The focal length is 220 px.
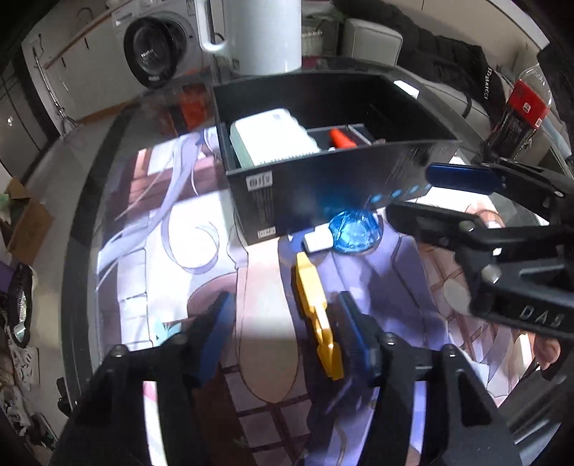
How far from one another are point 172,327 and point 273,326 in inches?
2.78

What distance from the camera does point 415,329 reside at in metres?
0.13

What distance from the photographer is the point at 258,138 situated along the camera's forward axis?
0.15 meters

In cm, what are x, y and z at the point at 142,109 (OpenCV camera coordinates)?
(-28.2, -25.5, 31.1)

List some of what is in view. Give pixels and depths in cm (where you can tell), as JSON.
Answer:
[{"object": "yellow utility knife", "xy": [316, 315], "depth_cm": 11.3}, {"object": "blue glass dish", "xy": [353, 231]}, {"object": "cola bottle", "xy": [517, 118]}, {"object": "black box", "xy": [323, 179], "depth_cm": 11.9}]

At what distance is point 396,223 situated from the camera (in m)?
0.11

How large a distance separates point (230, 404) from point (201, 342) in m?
0.07

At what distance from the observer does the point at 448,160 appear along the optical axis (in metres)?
0.14

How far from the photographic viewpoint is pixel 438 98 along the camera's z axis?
331 mm

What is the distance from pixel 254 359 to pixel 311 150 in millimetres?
140

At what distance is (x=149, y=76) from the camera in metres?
0.79

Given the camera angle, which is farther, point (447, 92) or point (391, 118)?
point (447, 92)

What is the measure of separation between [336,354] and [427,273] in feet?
0.33

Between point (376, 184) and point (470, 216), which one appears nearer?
point (470, 216)

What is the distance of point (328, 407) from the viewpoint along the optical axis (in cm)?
10.6

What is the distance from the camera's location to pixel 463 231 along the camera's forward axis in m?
0.07

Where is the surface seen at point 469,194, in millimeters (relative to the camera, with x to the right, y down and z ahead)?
(217, -52, 190)

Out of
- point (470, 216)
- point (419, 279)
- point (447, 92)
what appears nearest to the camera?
point (470, 216)
